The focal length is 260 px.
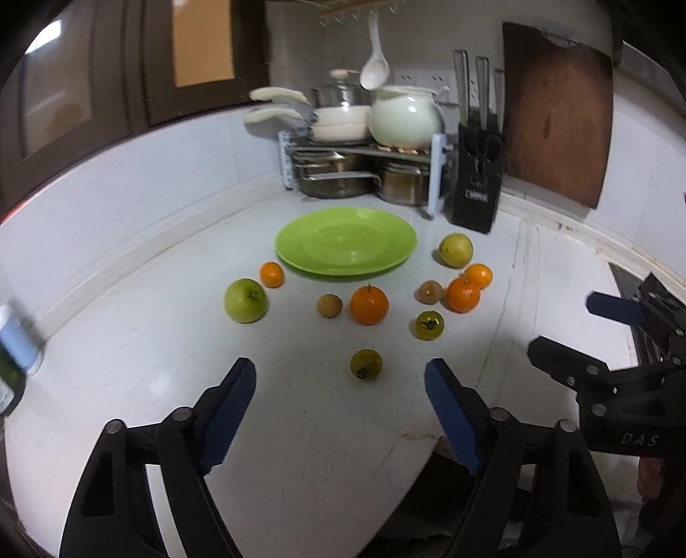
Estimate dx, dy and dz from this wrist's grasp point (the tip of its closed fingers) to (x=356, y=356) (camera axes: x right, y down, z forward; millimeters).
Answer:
(15, 22, 97)

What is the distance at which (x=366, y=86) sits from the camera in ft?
1.489

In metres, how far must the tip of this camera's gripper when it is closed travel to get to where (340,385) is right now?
0.111

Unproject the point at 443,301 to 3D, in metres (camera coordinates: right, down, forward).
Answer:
(0.127, 0.012, 0.307)

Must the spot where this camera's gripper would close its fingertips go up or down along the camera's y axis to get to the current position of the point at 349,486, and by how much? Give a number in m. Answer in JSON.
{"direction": "down", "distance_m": 0.109}

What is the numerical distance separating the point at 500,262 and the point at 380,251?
0.656 ft

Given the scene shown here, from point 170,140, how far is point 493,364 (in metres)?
0.643

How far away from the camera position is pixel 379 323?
0.939 feet

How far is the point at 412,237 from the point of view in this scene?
0.397 meters

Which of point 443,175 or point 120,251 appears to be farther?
point 443,175

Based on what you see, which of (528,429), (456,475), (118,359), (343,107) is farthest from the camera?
(343,107)

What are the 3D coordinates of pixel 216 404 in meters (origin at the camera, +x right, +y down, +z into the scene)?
(-0.041, 0.038, 0.075)

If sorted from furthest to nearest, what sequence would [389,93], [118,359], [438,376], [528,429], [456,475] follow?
1. [389,93]
2. [118,359]
3. [456,475]
4. [438,376]
5. [528,429]

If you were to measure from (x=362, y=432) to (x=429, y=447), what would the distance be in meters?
0.057

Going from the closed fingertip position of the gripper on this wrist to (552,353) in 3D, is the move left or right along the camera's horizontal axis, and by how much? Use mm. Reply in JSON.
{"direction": "right", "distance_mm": 113}

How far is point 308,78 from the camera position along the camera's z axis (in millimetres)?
530

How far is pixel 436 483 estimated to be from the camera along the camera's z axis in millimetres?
160

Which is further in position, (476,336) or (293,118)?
(293,118)

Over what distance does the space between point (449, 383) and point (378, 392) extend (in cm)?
14.2

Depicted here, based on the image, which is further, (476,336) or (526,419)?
(476,336)

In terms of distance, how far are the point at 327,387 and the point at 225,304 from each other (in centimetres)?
14.3

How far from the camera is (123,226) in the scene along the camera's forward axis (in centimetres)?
37.7

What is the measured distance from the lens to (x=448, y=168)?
50.0cm

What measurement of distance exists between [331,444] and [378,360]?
3.31 inches

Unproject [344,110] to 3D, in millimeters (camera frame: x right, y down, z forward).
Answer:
(11, -399, 483)

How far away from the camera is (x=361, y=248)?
1.322ft

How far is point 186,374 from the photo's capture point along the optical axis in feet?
0.780
